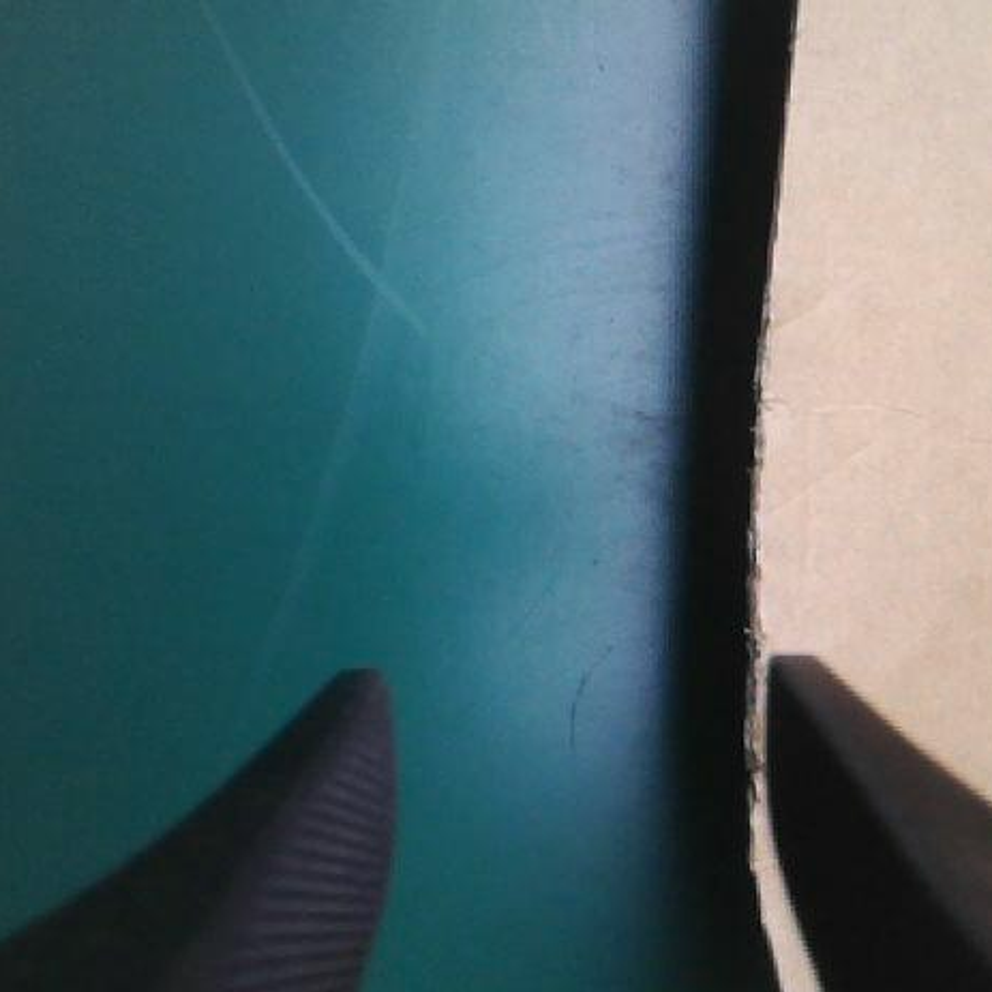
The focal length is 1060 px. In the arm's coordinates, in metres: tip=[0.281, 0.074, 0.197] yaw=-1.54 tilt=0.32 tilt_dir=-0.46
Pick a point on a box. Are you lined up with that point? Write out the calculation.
Box: pixel (941, 386)
Spot straight below the gripper: (489, 551)
Gap right in the image ≈ 0.109 m
Gap up in the image ≈ 0.036 m
Image right, in the arm's axes = (cos(yaw), sin(yaw)) = (cos(-1.54), sin(-1.54)) = (0.031, -1.000)
Image up, in the arm's axes = (-sin(yaw), cos(yaw)) = (1.000, 0.031)
Move = gap right × image right + gap up × image up = 0.109 × (0.031, -1.000) + 0.036 × (1.000, 0.031) = (0.039, -0.108) m
New position = tip + move = (0.281, 0.074) + (0.039, -0.108) = (0.320, -0.034) m
Distance to move = √(0.039² + (-0.108)²) = 0.115 m
Lined up (within 0.02 m)? 0.115 ≥ 0.02, so no
